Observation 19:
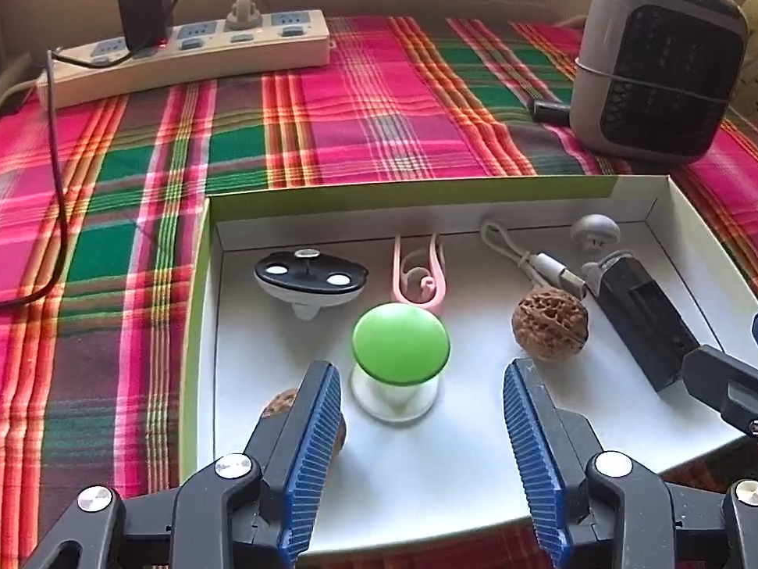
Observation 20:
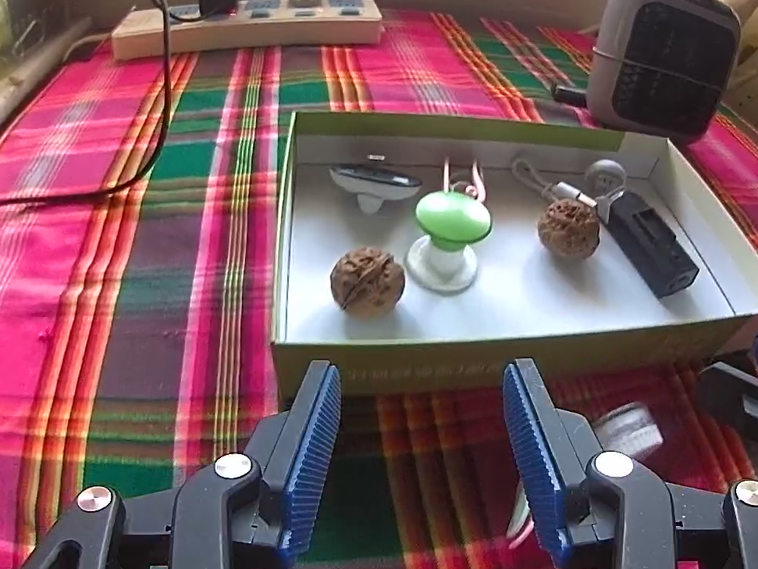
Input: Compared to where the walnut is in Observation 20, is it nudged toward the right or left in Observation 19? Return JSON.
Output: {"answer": "right"}
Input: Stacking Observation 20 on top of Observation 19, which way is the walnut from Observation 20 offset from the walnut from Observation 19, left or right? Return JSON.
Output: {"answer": "left"}
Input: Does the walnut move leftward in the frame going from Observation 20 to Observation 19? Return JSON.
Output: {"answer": "no"}
